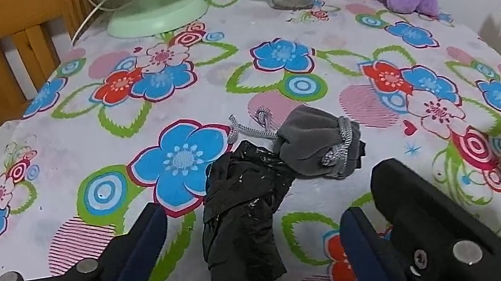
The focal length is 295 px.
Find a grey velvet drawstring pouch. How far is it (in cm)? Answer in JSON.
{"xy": [315, 142], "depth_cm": 17.9}
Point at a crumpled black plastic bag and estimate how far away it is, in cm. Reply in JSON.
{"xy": [241, 226], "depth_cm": 14.4}
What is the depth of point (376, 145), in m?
0.221
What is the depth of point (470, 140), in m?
0.218
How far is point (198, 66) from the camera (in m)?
0.321
